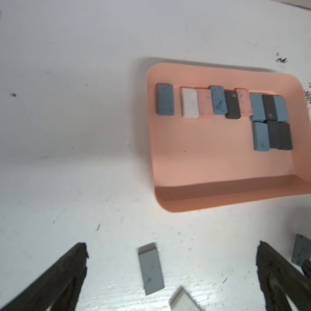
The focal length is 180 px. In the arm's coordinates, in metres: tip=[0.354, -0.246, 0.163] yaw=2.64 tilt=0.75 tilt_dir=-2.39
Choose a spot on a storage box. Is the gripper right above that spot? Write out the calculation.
Storage box: at (219, 172)
Where the gripper would land: (139, 218)
Offset right in the image ~ 0.120 m
Offset up in the image ~ 0.061 m
Image right, in the arm's axes = (cos(yaw), sin(yaw)) = (cos(2.64), sin(2.64)) = (-0.877, 0.481)
Image up, in the arm's axes = (-sin(yaw), cos(yaw)) = (-0.481, -0.877)
Move = offset right * image right + offset up * image up = 0.120 * (-0.877, 0.481) + 0.061 * (-0.481, -0.877) = (-0.135, 0.004) m
Target = tip + move = (0.354, -0.246) + (-0.135, 0.004) = (0.219, -0.242) m
Length of the move = sqrt((-0.135)**2 + 0.004**2) = 0.135 m
Lined up (within 0.02 m)? 0.135 >= 0.02, so no
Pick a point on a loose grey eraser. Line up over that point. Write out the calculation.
Loose grey eraser: at (151, 269)
Where the gripper would land: (139, 218)
Offset right in the image ~ 0.016 m
Offset up in the image ~ -0.055 m
Image right, in the arm's axes = (cos(yaw), sin(yaw)) = (cos(2.64), sin(2.64)) = (-0.877, 0.481)
Image up, in the arm's axes = (-sin(yaw), cos(yaw)) = (-0.481, -0.877)
Move = offset right * image right + offset up * image up = 0.016 * (-0.877, 0.481) + (-0.055) * (-0.481, -0.877) = (0.012, 0.056) m
Target = tip + move = (0.354, -0.246) + (0.012, 0.056) = (0.366, -0.190) m
Length of the move = sqrt(0.012**2 + 0.056**2) = 0.057 m
Already lined up (within 0.02 m)? 0.057 >= 0.02, so no
